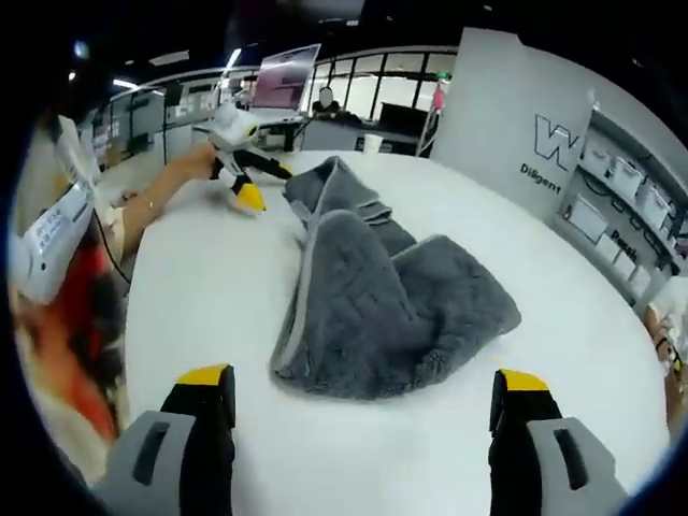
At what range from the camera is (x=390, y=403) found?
0.153 meters

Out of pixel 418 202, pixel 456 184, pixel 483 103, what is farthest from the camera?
pixel 483 103

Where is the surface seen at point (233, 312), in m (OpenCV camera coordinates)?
(-0.117, 0.043, 0.191)

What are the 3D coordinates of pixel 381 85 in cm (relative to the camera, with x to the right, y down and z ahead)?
(48.4, -364.7, 345.5)

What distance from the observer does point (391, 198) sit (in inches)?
18.92

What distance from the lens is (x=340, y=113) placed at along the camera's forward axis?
2.516m

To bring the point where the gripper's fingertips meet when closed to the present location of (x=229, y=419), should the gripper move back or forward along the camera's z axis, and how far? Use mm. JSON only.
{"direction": "back", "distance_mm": 59}

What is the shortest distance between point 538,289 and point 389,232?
0.972 ft

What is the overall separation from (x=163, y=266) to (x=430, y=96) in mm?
4140

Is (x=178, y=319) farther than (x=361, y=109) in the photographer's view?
No

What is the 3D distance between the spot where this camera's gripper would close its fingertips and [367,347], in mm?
42

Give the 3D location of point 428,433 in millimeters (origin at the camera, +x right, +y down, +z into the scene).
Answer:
(55, 127, 134)

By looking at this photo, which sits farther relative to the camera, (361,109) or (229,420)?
(361,109)

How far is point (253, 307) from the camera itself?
20.1 centimetres

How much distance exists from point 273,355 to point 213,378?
9.2 cm

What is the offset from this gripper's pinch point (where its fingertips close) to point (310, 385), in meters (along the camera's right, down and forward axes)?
(-0.045, 0.029, 0.017)

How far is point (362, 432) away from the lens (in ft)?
0.431

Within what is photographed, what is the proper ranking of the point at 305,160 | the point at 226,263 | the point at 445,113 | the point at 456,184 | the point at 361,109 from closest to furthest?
the point at 226,263 → the point at 305,160 → the point at 456,184 → the point at 445,113 → the point at 361,109

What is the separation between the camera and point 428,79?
2704 mm

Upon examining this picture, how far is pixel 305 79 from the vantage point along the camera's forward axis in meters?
0.466

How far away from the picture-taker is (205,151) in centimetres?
28.6

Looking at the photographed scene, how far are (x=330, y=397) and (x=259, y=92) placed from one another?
94.2 centimetres

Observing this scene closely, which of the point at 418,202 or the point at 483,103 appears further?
the point at 483,103

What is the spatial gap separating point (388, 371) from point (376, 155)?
86.2cm

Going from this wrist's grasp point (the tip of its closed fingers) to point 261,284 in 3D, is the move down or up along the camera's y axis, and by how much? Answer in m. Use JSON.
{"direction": "up", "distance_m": 0.038}

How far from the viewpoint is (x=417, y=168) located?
83.5cm

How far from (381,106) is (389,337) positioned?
4801 mm
